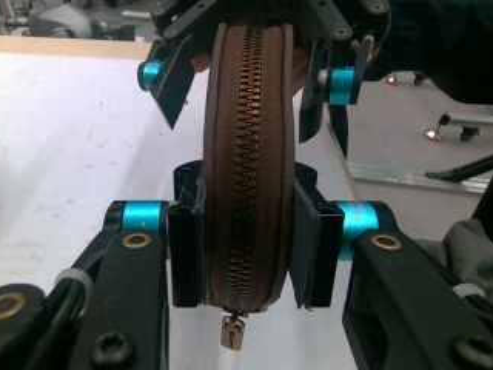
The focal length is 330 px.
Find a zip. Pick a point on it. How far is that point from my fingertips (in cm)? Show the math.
Where the fingertips would meet: at (243, 203), depth ~ 11.2 cm
Zip: at (245, 145), depth ~ 8.7 cm
Forward = object depth - fingertip depth = 8.7 - 11.2 = -2.5 cm
Right of the fingertips ~ -0.2 cm
Down from the fingertips ~ -1.6 cm
Straight-line distance = sqrt(forward**2 + right**2 + down**2) = sqrt((-2.5)**2 + (-0.2)**2 + (-1.6)**2) = 3.0 cm
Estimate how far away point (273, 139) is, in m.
0.087
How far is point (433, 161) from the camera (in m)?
1.423
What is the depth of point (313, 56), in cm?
15.8
